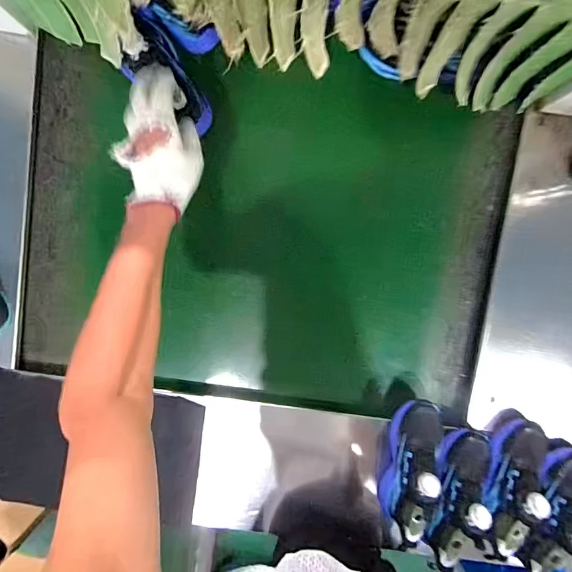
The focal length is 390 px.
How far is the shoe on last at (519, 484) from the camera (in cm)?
60.1
